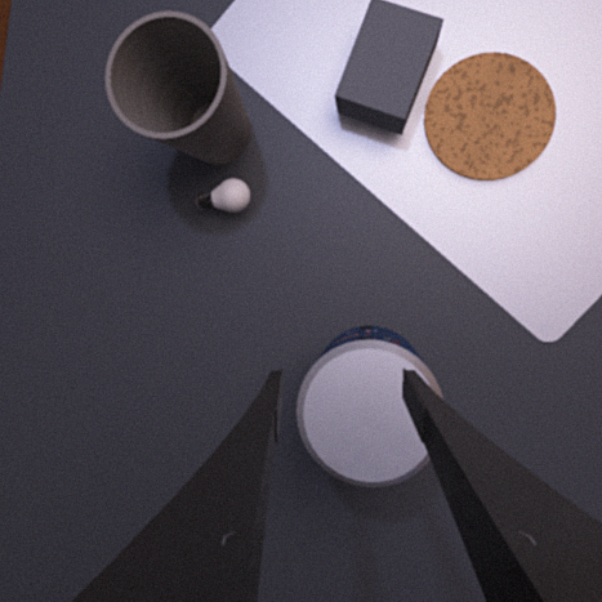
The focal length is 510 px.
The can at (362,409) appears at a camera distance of 0.251 metres.
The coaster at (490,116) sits 0.267 metres from the gripper's fingertips.
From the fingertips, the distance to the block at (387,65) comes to 0.246 metres.
